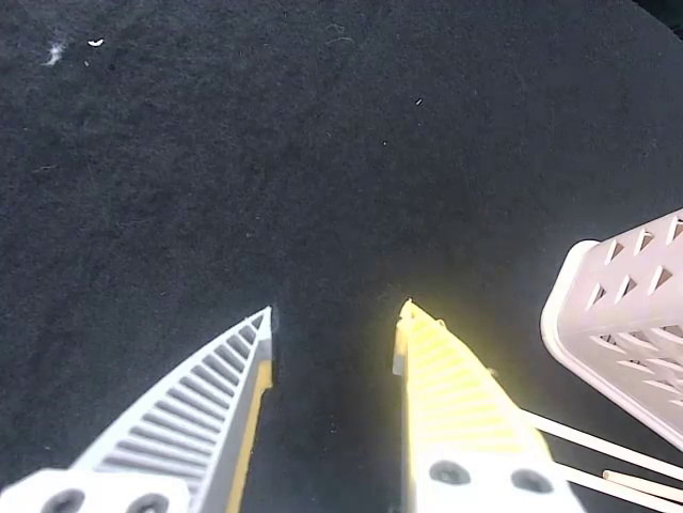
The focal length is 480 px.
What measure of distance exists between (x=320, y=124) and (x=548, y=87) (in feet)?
0.456

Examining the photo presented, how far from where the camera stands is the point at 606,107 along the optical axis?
28.2cm

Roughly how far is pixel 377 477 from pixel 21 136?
19.4 centimetres

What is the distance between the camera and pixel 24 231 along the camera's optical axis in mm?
184

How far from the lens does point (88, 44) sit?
0.208m

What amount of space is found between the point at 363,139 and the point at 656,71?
0.688 ft

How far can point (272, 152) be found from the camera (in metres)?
0.220

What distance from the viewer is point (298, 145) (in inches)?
8.85

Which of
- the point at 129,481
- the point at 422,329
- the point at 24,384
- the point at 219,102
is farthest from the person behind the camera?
the point at 219,102

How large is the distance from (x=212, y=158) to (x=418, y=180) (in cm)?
9.8

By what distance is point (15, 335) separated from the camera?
0.174 m

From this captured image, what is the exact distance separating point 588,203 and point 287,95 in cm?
16.7

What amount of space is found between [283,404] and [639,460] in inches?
6.62

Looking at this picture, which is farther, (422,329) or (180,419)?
(422,329)

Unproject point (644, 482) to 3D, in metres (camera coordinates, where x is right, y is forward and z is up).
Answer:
(0.144, 0.220, -0.106)

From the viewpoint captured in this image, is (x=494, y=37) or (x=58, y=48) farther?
(x=494, y=37)

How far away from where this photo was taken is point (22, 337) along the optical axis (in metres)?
0.174

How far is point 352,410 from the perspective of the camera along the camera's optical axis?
198mm

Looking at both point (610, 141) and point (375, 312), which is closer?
point (375, 312)

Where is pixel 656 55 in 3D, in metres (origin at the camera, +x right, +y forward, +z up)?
(0.209, 0.308, 0.124)

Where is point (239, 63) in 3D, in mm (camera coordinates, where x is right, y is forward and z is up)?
(-42, 228, 87)

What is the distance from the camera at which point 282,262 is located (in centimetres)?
20.7

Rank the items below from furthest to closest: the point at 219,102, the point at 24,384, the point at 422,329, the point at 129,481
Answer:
the point at 219,102 → the point at 24,384 → the point at 422,329 → the point at 129,481
